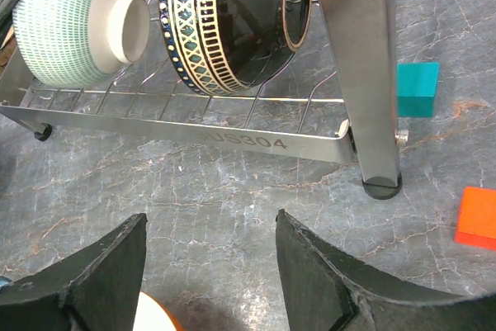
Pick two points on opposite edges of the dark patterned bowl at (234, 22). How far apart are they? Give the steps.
Physical size: about 8.7 cm
Edges: (164, 37), (304, 37)
Size in the image = 304 - 164 = 140 px
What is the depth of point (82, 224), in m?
0.34
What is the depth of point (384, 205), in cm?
22.4
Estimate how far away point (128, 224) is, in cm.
12.5
